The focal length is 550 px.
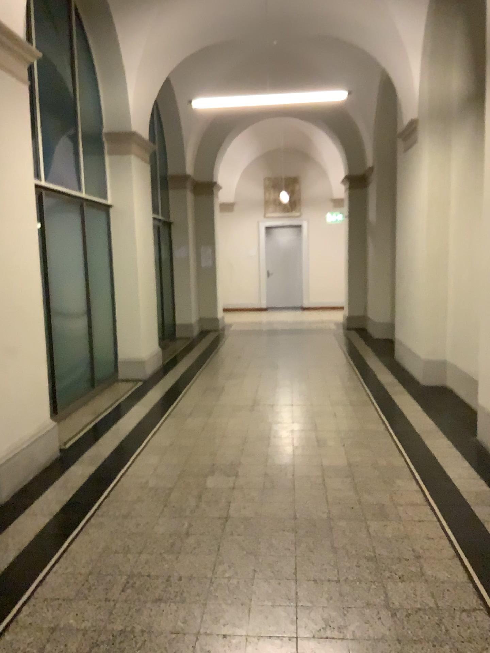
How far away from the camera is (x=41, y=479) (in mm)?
3801

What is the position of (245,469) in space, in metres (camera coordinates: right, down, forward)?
(0.01, 1.07, 3.90)

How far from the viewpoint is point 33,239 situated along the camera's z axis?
386 cm

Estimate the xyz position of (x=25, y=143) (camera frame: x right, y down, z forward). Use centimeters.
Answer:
(-151, -122, 378)

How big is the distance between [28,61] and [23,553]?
10.2 feet

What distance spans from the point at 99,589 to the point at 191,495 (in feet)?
3.40

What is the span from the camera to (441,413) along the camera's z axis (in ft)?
16.1

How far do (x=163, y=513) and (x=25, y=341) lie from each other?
5.12 ft

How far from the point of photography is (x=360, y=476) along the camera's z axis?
373 centimetres

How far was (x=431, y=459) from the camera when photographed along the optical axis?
3980mm

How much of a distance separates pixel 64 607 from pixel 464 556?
193 cm

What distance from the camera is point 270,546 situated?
2.87 m

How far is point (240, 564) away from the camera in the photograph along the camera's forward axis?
8.90ft

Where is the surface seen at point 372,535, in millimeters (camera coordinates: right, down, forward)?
(695, 1169, 2951)

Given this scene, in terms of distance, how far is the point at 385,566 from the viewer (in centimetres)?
266

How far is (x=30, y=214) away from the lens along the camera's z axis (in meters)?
3.84

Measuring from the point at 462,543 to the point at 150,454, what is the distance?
2.33 metres

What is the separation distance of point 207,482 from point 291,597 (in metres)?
1.35
